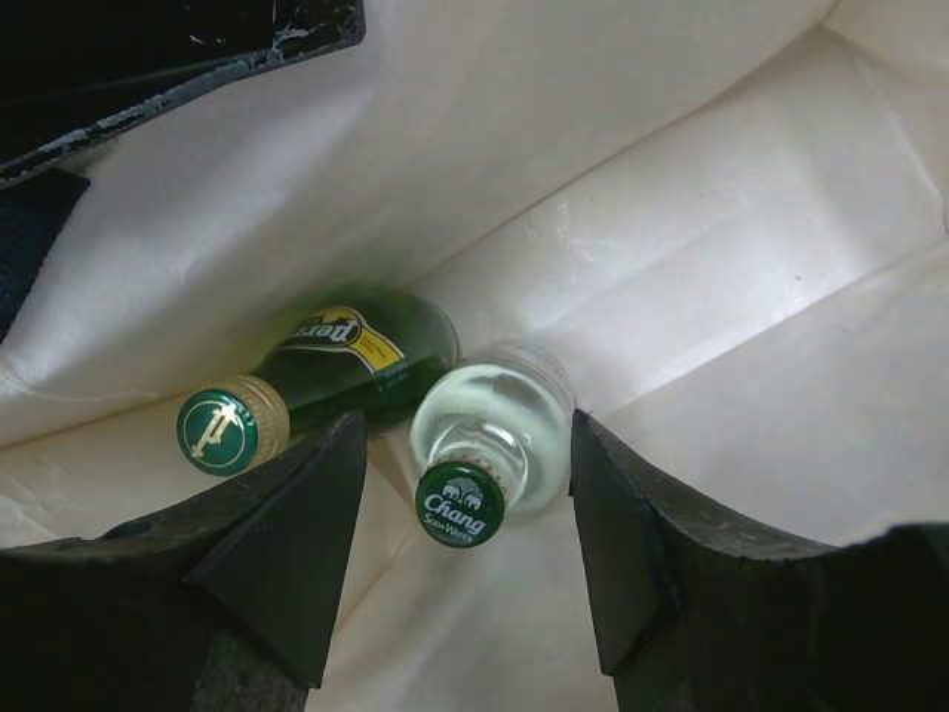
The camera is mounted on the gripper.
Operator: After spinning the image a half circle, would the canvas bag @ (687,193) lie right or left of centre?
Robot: left
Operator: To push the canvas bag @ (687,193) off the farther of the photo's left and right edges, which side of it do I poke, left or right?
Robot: right
